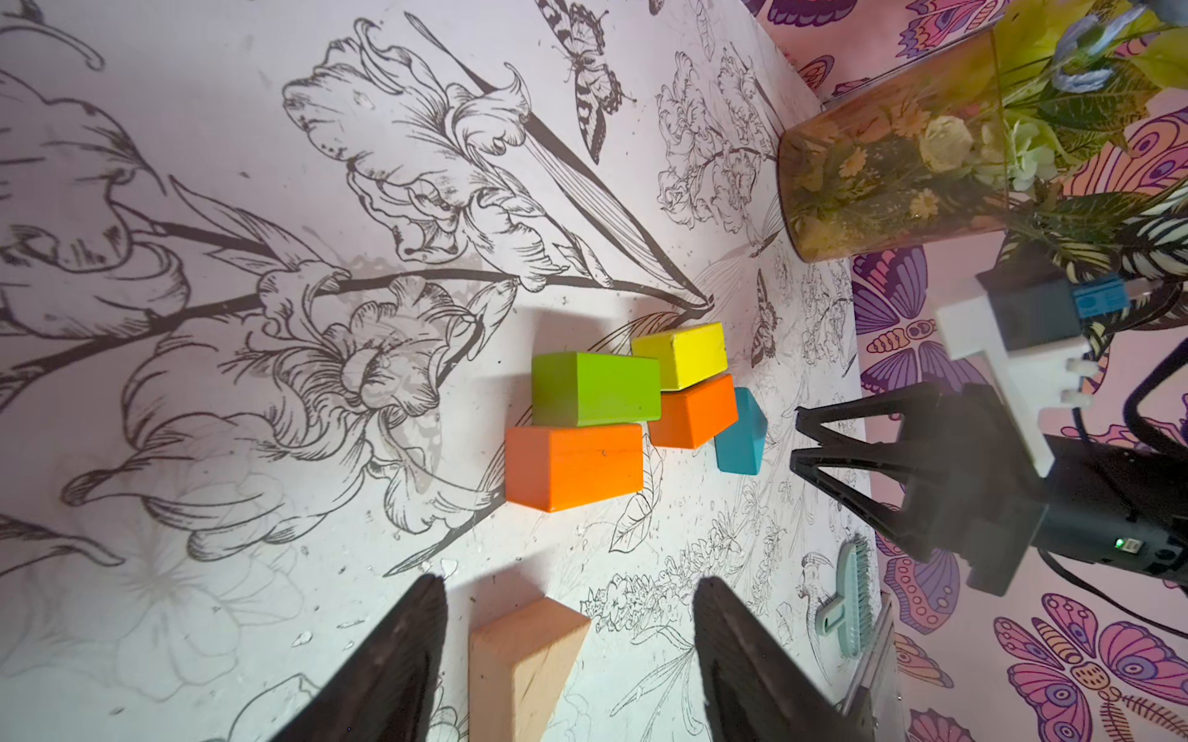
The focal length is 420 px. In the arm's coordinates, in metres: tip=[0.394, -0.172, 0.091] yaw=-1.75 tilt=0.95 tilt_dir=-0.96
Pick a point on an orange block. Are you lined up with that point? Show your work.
Orange block: pixel (571, 467)
Spot straight below the gripper: (418, 537)
Error right in the picture ≈ 0.048 m
Error up in the picture ≈ 0.022 m
Picture right, in the arm's axes = (cos(yaw), sin(yaw)) = (cos(-1.75), sin(-1.75)) = (-0.178, -0.984)
Picture up, in the arm's axes = (-sin(yaw), cos(yaw)) = (0.984, -0.178)
Move = error right × picture right + error up × picture up = 0.048 × (-0.178, -0.984) + 0.022 × (0.984, -0.178) = (0.013, -0.051) m
Target = tip + move = (0.394, -0.172) + (0.013, -0.051) = (0.407, -0.223) m
Distance to move = √(0.013² + (-0.051)²) = 0.053 m
Lined up (within 0.02 m)? 0.053 ≥ 0.02, so no
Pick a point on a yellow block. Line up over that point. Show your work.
Yellow block: pixel (690, 349)
Spot straight below the gripper: (418, 537)
Error right in the picture ≈ 0.141 m
Error up in the picture ≈ 0.078 m
Picture right, in the arm's axes = (cos(yaw), sin(yaw)) = (cos(-1.75), sin(-1.75)) = (-0.178, -0.984)
Picture up, in the arm's axes = (-sin(yaw), cos(yaw)) = (0.984, -0.178)
Move = error right × picture right + error up × picture up = 0.141 × (-0.178, -0.984) + 0.078 × (0.984, -0.178) = (0.052, -0.153) m
Target = tip + move = (0.394, -0.172) + (0.052, -0.153) = (0.446, -0.325) m
Distance to move = √(0.052² + (-0.153)²) = 0.162 m
Lined up already (within 0.02 m)? 0.162 ≥ 0.02, so no
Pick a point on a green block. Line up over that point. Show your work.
Green block: pixel (588, 388)
Spot straight below the gripper: (418, 537)
Error right in the picture ≈ 0.056 m
Error up in the picture ≈ 0.053 m
Picture right, in the arm's axes = (cos(yaw), sin(yaw)) = (cos(-1.75), sin(-1.75)) = (-0.178, -0.984)
Picture up, in the arm's axes = (-sin(yaw), cos(yaw)) = (0.984, -0.178)
Move = error right × picture right + error up × picture up = 0.056 × (-0.178, -0.984) + 0.053 × (0.984, -0.178) = (0.042, -0.065) m
Target = tip + move = (0.394, -0.172) + (0.042, -0.065) = (0.436, -0.237) m
Distance to move = √(0.042² + (-0.065)²) = 0.077 m
Lined up already (within 0.02 m)? 0.077 ≥ 0.02, so no
